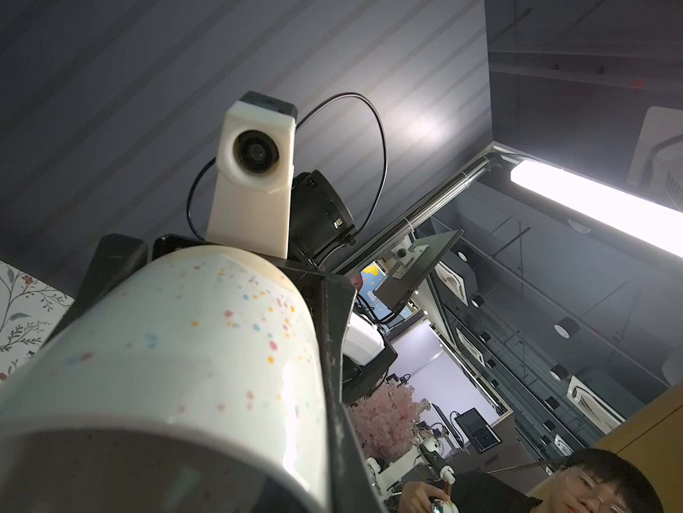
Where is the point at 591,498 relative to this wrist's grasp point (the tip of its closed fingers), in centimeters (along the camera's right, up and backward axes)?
(61.8, -50.4, -66.7)

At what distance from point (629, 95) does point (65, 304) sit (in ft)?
10.502

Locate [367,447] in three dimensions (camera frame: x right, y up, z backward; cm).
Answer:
(18.7, -136.1, -221.4)

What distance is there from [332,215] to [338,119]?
0.400 metres

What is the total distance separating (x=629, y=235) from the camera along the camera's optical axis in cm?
56.3

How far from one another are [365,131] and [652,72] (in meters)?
2.297

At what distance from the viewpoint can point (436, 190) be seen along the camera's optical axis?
0.791m

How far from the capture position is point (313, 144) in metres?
0.577

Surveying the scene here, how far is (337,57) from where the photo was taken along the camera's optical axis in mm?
514

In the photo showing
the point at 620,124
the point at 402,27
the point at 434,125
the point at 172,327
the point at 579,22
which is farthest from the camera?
the point at 620,124

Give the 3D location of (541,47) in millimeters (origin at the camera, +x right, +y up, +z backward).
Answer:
(1564, 1544, -2411)

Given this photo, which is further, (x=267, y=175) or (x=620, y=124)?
(x=620, y=124)

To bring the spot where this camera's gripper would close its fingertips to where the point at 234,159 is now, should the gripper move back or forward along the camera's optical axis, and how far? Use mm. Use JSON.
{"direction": "forward", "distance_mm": 42}

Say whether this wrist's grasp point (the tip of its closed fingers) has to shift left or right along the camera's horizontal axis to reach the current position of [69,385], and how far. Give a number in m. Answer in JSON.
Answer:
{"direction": "left", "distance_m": 0.038}

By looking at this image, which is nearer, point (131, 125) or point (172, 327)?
point (172, 327)

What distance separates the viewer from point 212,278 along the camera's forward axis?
8.0 cm

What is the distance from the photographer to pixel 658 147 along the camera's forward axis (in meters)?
1.664

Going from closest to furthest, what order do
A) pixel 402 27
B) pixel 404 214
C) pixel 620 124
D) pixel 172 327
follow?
pixel 172 327 → pixel 402 27 → pixel 404 214 → pixel 620 124

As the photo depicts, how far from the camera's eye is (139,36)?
0.381 meters

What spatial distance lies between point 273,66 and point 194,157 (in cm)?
19.9

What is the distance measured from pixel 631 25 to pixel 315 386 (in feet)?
9.472

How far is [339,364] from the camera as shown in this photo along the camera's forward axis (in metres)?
0.120

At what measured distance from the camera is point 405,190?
2.470ft

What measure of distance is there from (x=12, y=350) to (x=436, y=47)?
837 millimetres

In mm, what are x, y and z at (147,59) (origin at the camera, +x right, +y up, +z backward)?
(-285, 269, -397)

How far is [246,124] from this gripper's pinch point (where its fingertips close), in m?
0.116

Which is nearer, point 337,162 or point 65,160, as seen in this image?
point 65,160
